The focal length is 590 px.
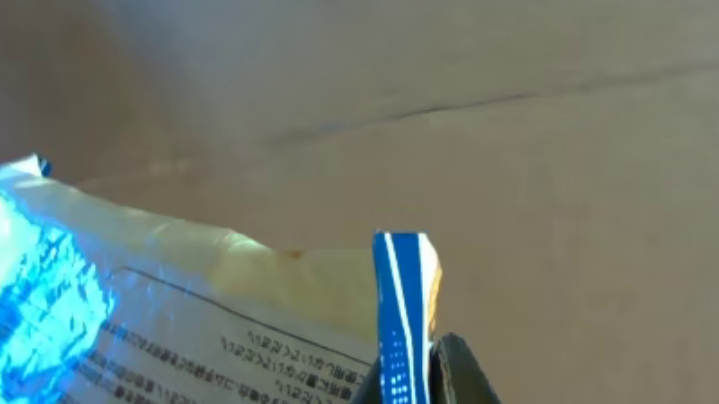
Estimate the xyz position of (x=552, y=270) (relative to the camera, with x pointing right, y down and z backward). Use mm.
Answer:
(89, 32, -265)

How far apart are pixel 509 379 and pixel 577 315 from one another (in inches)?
2.43

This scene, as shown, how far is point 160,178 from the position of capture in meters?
0.306

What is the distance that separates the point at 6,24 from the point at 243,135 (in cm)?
11.9

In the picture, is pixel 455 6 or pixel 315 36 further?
pixel 315 36

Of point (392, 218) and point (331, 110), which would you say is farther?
point (392, 218)

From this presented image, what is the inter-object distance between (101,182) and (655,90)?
0.890 ft

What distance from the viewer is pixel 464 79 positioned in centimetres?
22.4

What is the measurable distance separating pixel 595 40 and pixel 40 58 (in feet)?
0.812

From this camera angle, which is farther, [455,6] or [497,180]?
[497,180]

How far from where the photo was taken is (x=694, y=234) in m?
0.232

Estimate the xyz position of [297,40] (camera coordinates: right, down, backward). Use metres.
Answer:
(-0.025, -0.066, -0.236)

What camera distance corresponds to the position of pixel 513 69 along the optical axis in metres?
0.215

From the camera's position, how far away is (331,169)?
27.0 cm

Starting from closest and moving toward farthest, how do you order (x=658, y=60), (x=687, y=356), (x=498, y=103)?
1. (x=658, y=60)
2. (x=498, y=103)
3. (x=687, y=356)

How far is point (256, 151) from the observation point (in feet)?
0.909

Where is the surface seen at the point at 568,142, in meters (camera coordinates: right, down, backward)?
(0.084, -0.024, -0.225)

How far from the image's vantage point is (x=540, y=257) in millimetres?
263

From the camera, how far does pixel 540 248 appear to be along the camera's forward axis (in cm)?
26.0

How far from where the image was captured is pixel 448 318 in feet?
0.997

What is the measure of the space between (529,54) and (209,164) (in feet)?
0.530

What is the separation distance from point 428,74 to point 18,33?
0.191m

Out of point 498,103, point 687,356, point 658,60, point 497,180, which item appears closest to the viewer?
point 658,60
